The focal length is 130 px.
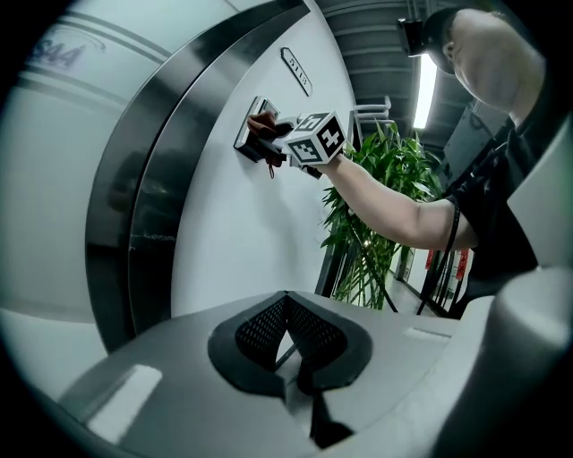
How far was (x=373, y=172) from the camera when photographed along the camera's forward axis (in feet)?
1.772

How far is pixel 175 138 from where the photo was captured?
0.168 m

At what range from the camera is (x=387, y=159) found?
0.455 meters

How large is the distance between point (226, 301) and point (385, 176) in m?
0.778

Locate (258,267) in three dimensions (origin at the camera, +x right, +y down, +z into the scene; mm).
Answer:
(-100, 137, 455)

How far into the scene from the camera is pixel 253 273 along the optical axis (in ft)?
1.447

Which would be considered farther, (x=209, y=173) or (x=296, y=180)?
(x=296, y=180)

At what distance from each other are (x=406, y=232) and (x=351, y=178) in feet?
0.568

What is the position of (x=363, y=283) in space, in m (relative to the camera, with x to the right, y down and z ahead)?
(0.415, 0.302, 0.651)

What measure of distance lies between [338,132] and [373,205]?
158 mm

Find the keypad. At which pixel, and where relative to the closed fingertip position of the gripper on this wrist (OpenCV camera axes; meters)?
[246, 139], offset (-0.106, -0.270, 0.177)

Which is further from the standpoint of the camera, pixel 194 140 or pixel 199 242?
pixel 199 242

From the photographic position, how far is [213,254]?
1.027 feet

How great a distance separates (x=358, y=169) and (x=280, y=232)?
353 mm

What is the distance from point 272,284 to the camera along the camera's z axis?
21.45 inches

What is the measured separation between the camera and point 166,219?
0.619 ft

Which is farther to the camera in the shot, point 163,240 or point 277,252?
point 277,252

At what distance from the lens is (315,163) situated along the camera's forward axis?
23.8 centimetres
